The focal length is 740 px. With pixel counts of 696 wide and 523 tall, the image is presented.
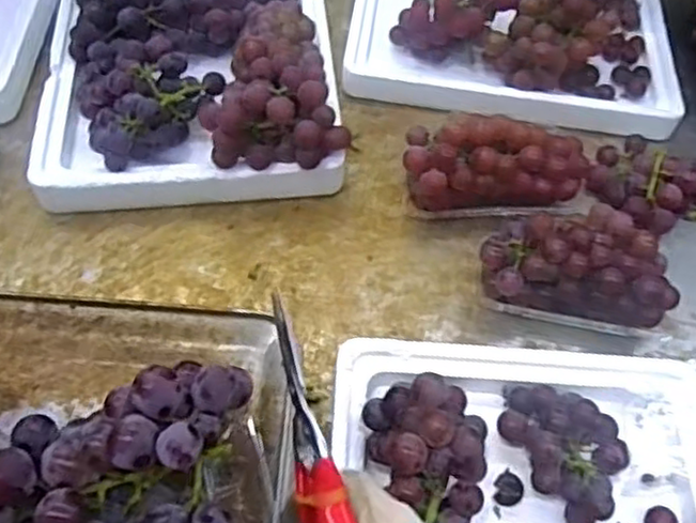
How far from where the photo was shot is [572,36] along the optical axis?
2.657 feet

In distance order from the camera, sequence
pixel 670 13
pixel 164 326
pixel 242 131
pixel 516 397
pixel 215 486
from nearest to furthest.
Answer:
pixel 215 486, pixel 164 326, pixel 516 397, pixel 242 131, pixel 670 13

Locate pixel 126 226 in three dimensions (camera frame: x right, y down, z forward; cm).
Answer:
(-21.6, -3.5, 73.3)

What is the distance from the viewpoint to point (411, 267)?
2.351 feet

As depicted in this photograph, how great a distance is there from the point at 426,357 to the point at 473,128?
224mm

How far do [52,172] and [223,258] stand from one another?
0.192m

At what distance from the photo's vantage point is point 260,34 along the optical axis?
0.727 metres

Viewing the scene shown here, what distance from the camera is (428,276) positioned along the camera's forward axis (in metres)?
0.713

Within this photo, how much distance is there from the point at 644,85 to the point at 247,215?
488 millimetres

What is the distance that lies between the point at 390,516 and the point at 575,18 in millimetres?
645

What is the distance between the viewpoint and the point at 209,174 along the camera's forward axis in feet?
2.354

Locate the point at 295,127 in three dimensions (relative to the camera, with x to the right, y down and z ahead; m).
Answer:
(-0.048, -0.124, 0.681)

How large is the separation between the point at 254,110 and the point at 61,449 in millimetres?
357

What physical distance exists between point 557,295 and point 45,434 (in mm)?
426

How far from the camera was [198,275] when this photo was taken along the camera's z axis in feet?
2.312

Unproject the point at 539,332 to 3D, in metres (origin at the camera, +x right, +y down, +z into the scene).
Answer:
(0.177, 0.064, 0.688)

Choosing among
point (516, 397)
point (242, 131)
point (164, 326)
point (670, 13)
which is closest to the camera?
point (164, 326)

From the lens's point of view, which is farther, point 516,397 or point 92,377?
point 516,397

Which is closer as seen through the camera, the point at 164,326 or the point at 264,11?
the point at 164,326

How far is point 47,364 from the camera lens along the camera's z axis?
0.534 metres

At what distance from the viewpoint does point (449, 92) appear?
2.727ft

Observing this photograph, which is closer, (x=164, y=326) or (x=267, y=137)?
(x=164, y=326)

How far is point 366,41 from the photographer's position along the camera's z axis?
86.8 cm
